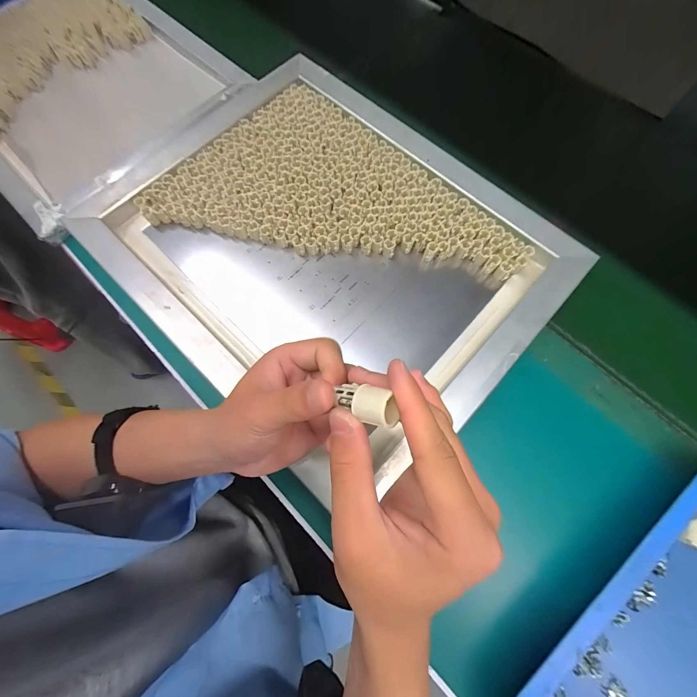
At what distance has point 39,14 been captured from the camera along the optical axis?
1.652ft

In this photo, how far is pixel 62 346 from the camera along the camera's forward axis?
114.2 centimetres

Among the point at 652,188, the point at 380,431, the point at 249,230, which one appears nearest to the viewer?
the point at 380,431

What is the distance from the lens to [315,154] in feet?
1.326

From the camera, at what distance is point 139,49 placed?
0.520 metres

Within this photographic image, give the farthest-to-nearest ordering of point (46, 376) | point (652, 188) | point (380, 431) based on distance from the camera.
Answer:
point (46, 376) > point (652, 188) > point (380, 431)

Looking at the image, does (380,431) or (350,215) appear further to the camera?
(350,215)

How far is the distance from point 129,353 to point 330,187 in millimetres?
804

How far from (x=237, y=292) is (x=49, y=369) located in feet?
4.285

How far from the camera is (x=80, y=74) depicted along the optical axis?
1.629 ft

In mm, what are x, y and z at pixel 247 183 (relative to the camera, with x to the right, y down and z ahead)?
(-133, -218, 389)

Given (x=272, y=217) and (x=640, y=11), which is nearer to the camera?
(x=272, y=217)

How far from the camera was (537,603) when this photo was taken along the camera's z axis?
0.950 feet

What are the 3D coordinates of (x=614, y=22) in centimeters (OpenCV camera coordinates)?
(58.6, -71.8, 64.8)

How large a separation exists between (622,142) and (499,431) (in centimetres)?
76.1

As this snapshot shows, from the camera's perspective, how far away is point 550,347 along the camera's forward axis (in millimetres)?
351

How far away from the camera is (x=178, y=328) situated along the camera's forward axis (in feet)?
1.071

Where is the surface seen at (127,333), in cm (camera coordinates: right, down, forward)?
(-56.1, -3.8, 74.7)

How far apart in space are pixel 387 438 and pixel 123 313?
1.154 ft

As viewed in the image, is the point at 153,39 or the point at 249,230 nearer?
the point at 249,230

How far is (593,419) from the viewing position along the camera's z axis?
1.034 feet

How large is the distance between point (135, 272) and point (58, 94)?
0.441 metres

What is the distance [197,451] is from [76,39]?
759mm
